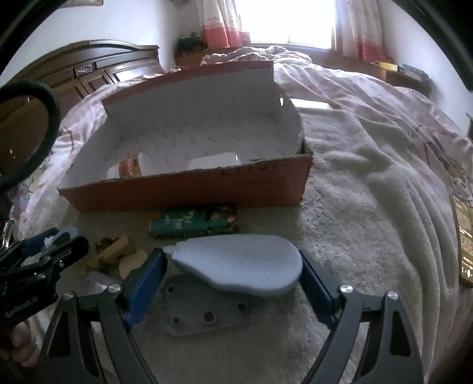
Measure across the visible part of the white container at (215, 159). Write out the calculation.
Actual size ≈ 4.8 cm
Edges: (187, 166), (238, 157)
Size in pixels = √((238 − 187)² + (166 − 157)²) = 52 px
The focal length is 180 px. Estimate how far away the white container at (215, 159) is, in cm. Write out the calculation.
Depth = focal length × actual size / size in pixels = 180 × 4.8 / 52 = 16.6 cm
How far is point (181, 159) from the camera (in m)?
0.20
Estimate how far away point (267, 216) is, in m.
0.15
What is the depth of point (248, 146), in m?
0.20
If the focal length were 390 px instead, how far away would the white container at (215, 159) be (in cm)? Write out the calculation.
Depth = focal length × actual size / size in pixels = 390 × 4.8 / 52 = 36.0 cm
